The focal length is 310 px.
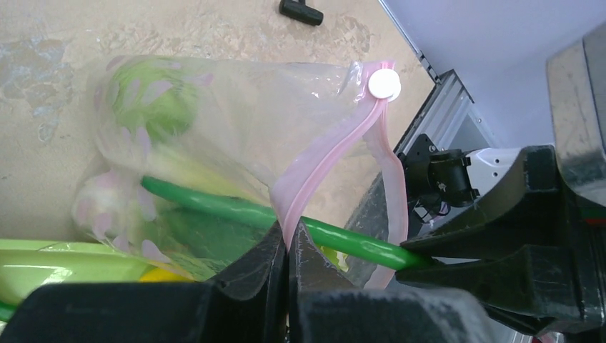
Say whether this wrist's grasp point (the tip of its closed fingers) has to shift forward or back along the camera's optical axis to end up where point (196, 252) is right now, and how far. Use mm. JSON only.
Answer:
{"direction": "forward", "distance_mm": 86}

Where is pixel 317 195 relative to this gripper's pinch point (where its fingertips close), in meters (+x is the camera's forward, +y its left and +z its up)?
(0.344, -0.024, -0.012)

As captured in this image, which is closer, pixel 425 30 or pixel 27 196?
pixel 27 196

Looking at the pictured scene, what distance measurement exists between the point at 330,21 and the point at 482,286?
0.516m

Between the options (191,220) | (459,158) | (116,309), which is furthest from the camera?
(459,158)

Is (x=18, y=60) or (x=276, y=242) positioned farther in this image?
(x=18, y=60)

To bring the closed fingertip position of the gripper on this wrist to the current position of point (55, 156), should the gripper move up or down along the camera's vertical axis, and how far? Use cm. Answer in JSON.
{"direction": "up", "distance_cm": 4.3}

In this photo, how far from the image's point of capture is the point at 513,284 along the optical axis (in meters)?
0.121

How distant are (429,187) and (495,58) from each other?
1.072ft

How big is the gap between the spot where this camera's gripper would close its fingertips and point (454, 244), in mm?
99

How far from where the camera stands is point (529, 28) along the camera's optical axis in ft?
1.799

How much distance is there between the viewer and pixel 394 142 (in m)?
0.593

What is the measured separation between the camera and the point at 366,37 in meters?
0.584

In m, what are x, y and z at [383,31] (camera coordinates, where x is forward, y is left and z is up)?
(0.610, -0.152, 0.281)

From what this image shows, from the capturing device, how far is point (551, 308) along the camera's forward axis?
3.78 inches

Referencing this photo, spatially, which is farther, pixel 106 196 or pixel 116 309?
pixel 106 196

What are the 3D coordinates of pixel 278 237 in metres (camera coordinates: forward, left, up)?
(0.116, 0.011, -0.024)

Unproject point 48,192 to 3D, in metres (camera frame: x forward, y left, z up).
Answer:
(0.325, 0.276, -0.021)

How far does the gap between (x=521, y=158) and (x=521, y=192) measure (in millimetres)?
14

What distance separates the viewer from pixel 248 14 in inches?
18.25

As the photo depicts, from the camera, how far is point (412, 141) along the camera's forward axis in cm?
60.8

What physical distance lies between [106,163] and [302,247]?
0.329 metres

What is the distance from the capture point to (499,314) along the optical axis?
0.170 meters

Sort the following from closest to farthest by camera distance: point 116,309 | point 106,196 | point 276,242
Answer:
point 116,309 → point 276,242 → point 106,196

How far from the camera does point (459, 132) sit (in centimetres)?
69.1

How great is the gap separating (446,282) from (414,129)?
0.503 metres

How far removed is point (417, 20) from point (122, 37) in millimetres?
568
